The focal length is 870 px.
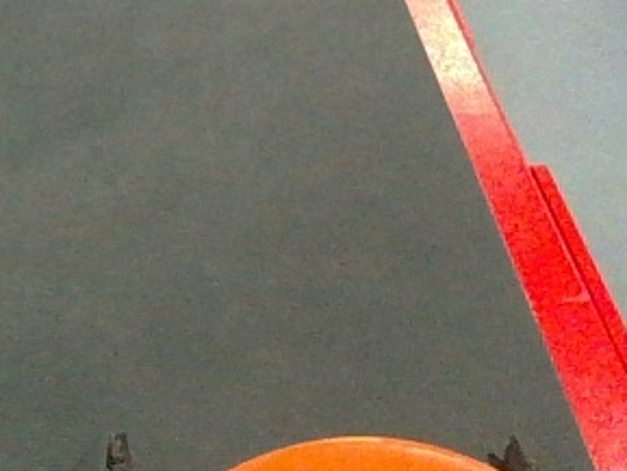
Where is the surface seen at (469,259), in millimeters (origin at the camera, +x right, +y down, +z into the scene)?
(70, 11, 402)

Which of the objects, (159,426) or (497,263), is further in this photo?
(497,263)

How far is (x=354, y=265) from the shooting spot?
395mm

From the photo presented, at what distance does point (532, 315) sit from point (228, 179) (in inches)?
6.33

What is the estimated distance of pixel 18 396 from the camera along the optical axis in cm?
32.9

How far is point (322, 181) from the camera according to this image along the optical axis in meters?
0.439

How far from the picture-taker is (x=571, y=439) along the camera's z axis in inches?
12.98

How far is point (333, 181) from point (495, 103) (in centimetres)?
12.1

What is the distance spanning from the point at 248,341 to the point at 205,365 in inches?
0.86

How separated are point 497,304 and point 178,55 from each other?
257 millimetres

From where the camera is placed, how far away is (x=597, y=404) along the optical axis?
0.346m

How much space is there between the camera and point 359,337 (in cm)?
36.3

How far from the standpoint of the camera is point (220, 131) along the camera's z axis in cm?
46.8

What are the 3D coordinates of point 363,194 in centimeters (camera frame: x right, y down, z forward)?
(2.4, -2.0, 43.3)

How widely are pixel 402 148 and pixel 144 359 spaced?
0.620ft

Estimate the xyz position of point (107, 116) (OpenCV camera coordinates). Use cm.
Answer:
(-11.5, -6.6, 47.5)

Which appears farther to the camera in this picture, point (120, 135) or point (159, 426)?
point (120, 135)

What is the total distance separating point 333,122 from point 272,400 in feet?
0.626

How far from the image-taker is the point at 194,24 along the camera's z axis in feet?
1.814

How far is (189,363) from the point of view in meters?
0.347
